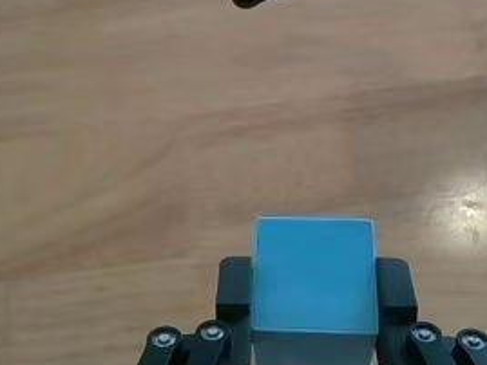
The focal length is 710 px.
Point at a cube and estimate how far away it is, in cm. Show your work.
Position in the image: (315, 286)
Endpoints: (254, 295), (375, 295)
Apparent size = 375 - 254 = 121 px
Actual size ≈ 2.8 cm
Depth = focal length × actual size / apparent size = 710 × 2.8 / 121 = 16.4 cm
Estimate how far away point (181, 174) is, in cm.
32.2
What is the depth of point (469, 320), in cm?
26.8
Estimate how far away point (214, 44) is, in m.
0.373
